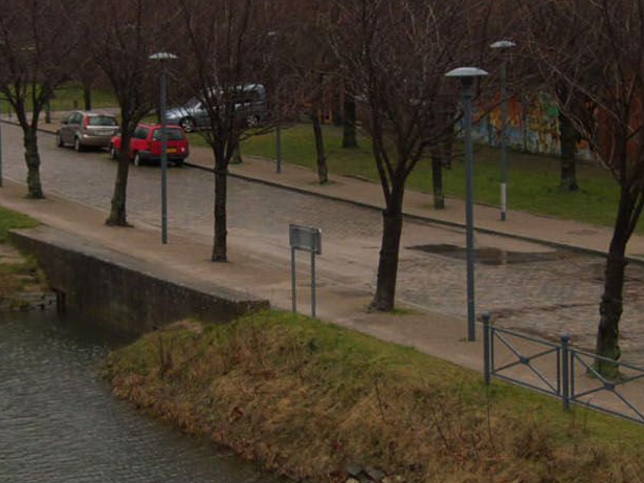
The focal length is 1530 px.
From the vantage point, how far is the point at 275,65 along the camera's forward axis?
108 ft

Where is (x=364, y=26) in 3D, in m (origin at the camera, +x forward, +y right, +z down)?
(21.86, 0.60, -3.06)

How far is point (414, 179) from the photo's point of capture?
136 ft

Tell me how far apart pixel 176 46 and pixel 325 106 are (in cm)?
1025

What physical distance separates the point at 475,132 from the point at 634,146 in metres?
23.9

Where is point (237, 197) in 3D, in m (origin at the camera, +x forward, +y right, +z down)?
(37.66, -2.10, -1.09)

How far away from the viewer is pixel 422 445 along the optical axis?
17160mm

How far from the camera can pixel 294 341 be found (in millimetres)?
20597

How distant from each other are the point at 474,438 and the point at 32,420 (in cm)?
717

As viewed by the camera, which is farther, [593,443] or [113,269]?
[113,269]

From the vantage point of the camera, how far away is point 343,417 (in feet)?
60.5

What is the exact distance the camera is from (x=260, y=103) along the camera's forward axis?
1271 inches

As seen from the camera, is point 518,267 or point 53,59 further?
point 53,59

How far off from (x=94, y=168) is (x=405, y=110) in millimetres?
23040

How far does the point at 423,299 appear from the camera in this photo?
24.4 metres

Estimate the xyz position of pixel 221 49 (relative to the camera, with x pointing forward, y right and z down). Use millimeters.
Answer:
(27982, -1847, -3517)

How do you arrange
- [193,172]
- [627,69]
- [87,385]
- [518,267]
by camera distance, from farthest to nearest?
[193,172], [518,267], [87,385], [627,69]

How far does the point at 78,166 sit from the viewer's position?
43.9 m

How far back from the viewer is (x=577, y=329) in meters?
22.1

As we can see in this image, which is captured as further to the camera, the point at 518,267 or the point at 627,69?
the point at 518,267

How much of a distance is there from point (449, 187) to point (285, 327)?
19.0 meters

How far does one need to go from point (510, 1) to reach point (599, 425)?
56.9 feet

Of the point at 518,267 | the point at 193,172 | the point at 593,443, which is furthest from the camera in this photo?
the point at 193,172
